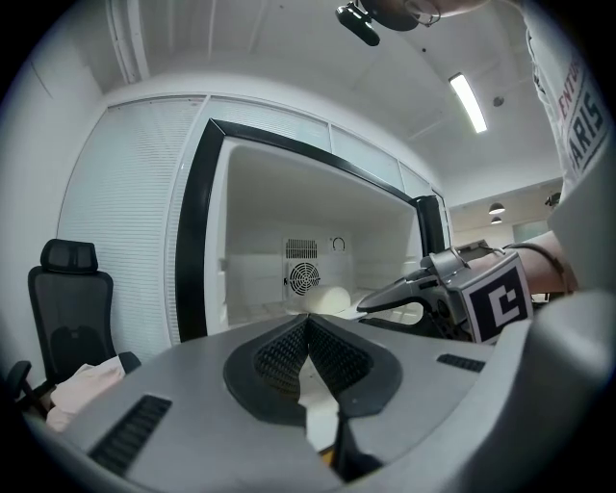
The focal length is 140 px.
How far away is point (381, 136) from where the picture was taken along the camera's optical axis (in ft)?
4.894

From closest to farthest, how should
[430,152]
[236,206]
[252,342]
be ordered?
[252,342]
[236,206]
[430,152]

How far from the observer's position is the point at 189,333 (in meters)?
0.077

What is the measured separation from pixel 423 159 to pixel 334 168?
3.239 meters

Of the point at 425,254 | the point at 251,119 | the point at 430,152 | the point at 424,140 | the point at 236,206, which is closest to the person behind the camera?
the point at 236,206

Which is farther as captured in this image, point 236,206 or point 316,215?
point 316,215

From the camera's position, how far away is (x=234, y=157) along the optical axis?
115 millimetres

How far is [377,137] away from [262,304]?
208.6cm

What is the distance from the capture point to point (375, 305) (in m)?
0.165

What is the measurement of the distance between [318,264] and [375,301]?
0.705 feet

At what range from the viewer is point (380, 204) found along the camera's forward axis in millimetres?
247

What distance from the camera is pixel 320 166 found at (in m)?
0.150

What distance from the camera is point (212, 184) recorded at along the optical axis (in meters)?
0.095

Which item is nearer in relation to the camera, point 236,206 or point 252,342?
point 252,342

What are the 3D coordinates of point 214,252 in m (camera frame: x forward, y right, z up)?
(0.093, -0.067, -0.006)

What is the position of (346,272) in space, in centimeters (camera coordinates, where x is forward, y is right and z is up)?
(41.7, 11.5, -8.1)

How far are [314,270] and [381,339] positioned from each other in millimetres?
299

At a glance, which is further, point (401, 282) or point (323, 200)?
point (323, 200)

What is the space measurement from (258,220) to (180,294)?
0.795 ft

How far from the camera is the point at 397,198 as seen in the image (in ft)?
0.769

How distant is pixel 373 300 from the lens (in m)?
0.169

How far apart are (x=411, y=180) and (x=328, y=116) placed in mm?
1358

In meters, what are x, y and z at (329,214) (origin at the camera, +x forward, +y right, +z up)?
(0.288, 0.044, 0.062)
